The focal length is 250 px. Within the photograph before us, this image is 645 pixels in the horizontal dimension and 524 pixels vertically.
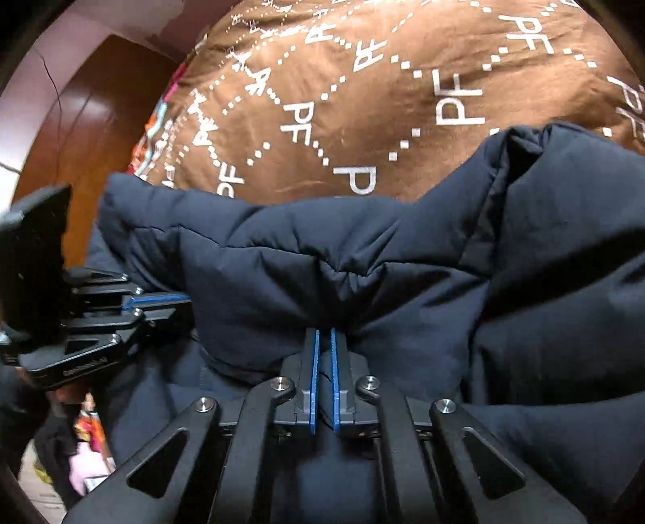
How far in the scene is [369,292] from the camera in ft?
0.31

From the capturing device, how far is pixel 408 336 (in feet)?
0.30

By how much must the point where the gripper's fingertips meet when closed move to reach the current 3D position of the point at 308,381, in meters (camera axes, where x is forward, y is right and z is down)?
(-0.052, -0.006, 0.000)

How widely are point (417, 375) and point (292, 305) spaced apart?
0.195ft

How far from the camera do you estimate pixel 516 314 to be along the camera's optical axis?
0.237 ft

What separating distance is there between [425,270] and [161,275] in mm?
157

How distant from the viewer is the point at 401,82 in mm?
90

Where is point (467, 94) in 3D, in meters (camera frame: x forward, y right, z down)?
(0.075, 0.063, -0.078)

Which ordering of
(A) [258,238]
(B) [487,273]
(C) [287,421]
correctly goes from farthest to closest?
1. (A) [258,238]
2. (B) [487,273]
3. (C) [287,421]

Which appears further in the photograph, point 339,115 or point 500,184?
point 339,115

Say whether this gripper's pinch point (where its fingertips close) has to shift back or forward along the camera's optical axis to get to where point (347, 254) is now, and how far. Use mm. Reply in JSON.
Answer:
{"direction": "back", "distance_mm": 33}

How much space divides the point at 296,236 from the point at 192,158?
0.14m

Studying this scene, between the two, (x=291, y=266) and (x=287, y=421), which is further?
(x=291, y=266)

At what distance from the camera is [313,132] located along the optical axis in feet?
0.40

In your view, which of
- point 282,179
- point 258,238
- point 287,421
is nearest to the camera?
point 287,421

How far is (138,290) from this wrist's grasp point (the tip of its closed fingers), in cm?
12.7

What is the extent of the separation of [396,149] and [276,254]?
0.07 metres

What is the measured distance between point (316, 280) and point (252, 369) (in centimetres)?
5.9

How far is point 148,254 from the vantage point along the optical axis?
13.6 cm

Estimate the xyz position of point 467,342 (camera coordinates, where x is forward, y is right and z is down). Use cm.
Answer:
(8.5, 5.7, 2.8)

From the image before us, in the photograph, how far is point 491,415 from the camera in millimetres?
62

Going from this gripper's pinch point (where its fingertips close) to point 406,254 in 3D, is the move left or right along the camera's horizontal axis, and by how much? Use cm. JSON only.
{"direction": "right", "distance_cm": 3.0}

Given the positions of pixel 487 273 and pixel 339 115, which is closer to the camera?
pixel 487 273

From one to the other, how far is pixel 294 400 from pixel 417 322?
5.4cm

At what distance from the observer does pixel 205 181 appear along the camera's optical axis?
0.16 metres

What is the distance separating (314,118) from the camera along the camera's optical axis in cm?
12.1

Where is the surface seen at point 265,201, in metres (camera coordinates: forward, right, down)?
(0.141, -0.035, -0.042)
